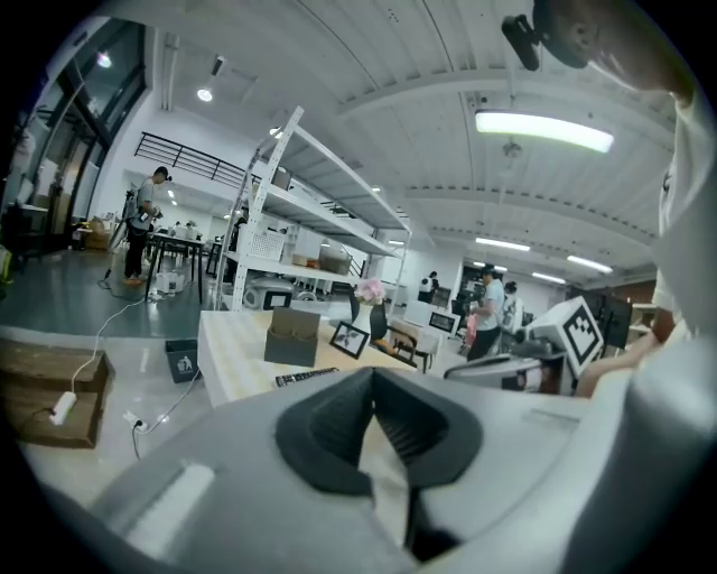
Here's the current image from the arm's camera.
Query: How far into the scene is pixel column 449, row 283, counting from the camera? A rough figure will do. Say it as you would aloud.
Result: Four hundred eighty-two centimetres
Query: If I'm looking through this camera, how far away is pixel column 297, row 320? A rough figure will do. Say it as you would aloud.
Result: Fifty-four centimetres
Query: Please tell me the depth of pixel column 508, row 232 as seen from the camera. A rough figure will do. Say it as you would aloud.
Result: Three hundred thirty centimetres
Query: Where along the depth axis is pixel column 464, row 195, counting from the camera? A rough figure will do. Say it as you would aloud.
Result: Two hundred thirty-eight centimetres
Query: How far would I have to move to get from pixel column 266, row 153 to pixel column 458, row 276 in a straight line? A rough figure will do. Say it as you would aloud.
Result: Five hundred twenty centimetres
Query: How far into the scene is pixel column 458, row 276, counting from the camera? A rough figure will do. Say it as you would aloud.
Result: Four hundred seventy-two centimetres
